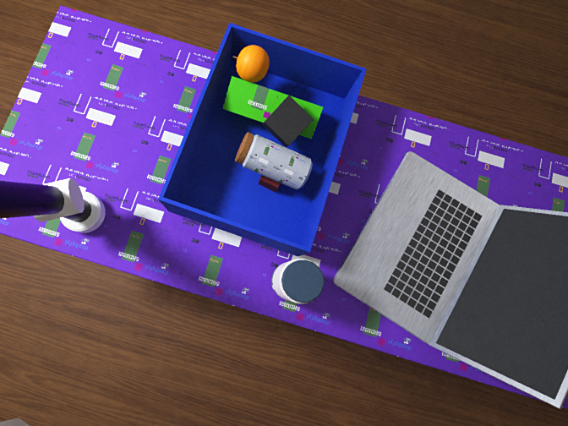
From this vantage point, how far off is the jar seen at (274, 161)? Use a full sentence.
The jar seen at (274, 161) has a depth from the camera of 70.3 cm.
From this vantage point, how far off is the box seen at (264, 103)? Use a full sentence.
The box seen at (264, 103) has a depth from the camera of 76.4 cm.
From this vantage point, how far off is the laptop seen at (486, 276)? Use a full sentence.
The laptop seen at (486, 276) has a depth from the camera of 80.3 cm.
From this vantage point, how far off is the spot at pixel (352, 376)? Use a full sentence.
The spot at pixel (352, 376) has a depth from the camera of 135.3 cm.
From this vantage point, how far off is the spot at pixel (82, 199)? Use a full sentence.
The spot at pixel (82, 199) has a depth from the camera of 64.7 cm.
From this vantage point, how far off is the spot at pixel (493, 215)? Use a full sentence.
The spot at pixel (493, 215) has a depth from the camera of 86.9 cm.
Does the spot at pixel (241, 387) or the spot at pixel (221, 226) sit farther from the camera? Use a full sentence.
In terms of distance to the camera, between the spot at pixel (241, 387) and the spot at pixel (221, 226) the larger belongs to the spot at pixel (241, 387).
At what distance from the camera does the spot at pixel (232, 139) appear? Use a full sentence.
The spot at pixel (232, 139) appears at a camera distance of 82.2 cm.
